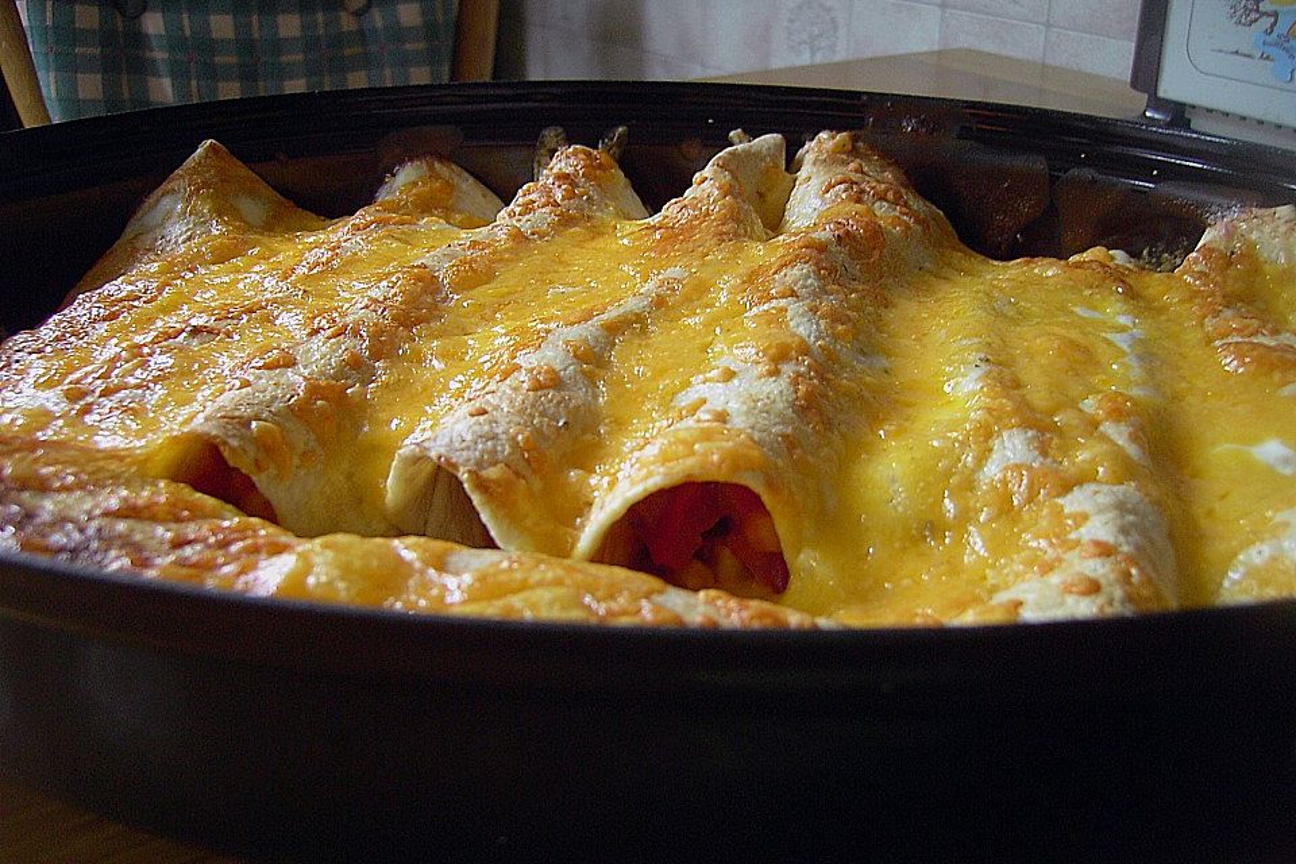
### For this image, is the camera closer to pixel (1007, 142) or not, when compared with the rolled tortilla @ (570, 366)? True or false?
False

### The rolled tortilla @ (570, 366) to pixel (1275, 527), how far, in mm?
Roughly 179mm in a straight line.

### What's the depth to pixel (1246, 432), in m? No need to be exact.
About 0.49m from the camera.

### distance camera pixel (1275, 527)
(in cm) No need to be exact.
46cm, roughly.

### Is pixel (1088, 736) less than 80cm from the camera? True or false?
True

